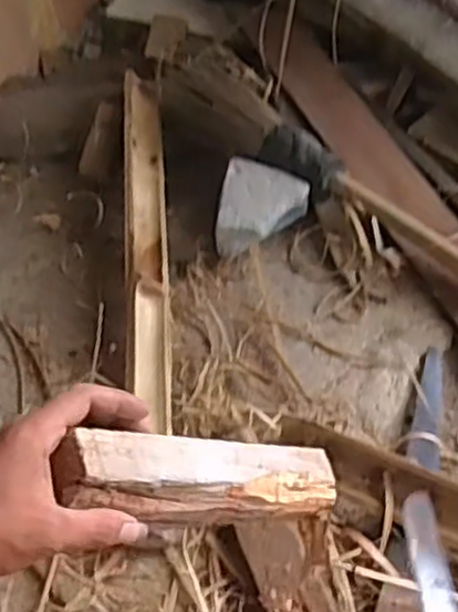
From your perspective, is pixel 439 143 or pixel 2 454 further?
pixel 439 143

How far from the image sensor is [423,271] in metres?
1.00

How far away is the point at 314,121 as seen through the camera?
1163 mm

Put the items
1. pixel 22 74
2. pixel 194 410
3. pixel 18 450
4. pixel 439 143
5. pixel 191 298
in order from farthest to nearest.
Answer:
pixel 22 74
pixel 439 143
pixel 191 298
pixel 194 410
pixel 18 450

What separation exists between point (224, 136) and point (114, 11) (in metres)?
0.41

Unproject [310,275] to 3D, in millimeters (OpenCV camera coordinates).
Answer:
(104, -39, 1039)

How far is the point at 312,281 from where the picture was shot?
103.1 centimetres

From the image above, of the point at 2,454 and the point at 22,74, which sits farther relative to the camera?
the point at 22,74

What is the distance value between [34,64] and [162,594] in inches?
35.47

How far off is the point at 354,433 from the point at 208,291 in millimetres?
261

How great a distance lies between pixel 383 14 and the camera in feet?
3.86

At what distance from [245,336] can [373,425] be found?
7.40 inches

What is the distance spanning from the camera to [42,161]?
1210 mm

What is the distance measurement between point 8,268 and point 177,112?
0.32 meters

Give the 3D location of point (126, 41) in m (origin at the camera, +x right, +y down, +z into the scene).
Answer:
(-0.165, -0.427, 1.342)

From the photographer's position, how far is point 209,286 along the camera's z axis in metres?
1.02

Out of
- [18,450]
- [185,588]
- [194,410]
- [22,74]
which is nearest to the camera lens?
[18,450]

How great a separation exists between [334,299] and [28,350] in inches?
15.01

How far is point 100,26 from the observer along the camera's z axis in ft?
4.63

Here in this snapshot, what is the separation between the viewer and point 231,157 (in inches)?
43.55

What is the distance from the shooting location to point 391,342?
3.171 feet

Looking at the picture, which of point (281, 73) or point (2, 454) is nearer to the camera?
point (2, 454)

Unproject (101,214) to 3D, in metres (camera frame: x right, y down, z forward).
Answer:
(-0.168, -0.120, 1.084)
